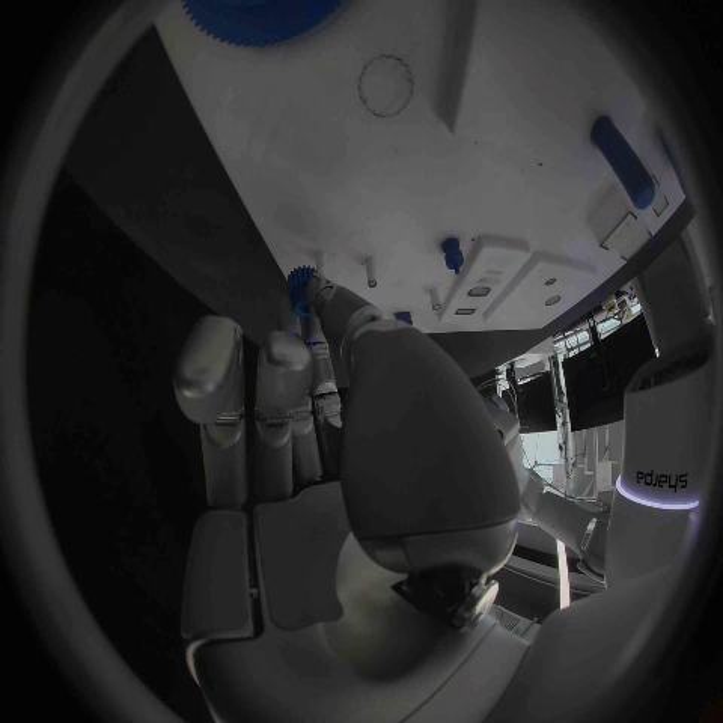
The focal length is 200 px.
Q: Tell me whether the spot at <473, 231> is closer to the camera than the spot at <294, 160>. Reply YES or NO.
A: NO.
Q: From the camera's point of view, which is nearer: the spot at <384, 169> or the spot at <317, 211>?
A: Between the spot at <317, 211> and the spot at <384, 169>, the nearer to the camera turns out to be the spot at <384, 169>.
Q: From where this photo was taken, how far away is the spot at <267, 179>?
A: The depth of the spot at <267, 179> is 88 millimetres.
Q: Find the real distance, not the image one, between the spot at <267, 179> and the spot at <384, 169>.
A: The spot at <384, 169> lies at a distance from the spot at <267, 179> of about 65 millimetres.
Q: how far the spot at <457, 196> from the spot at <473, 231>
A: The estimated distance from the spot at <473, 231> to the spot at <457, 196> is 33 millimetres.
Q: Calculate the distance from the spot at <294, 160> to the spot at <387, 158>.
A: Straight-line distance, the spot at <294, 160> to the spot at <387, 158>: 48 millimetres.
Q: So how far away from us is the spot at <457, 196> in this picture?
A: The spot at <457, 196> appears at a camera distance of 101 millimetres.
Q: What's the range from the camera to the spot at <387, 158>?
A: In this image, the depth of the spot at <387, 158> is roughly 84 millimetres.
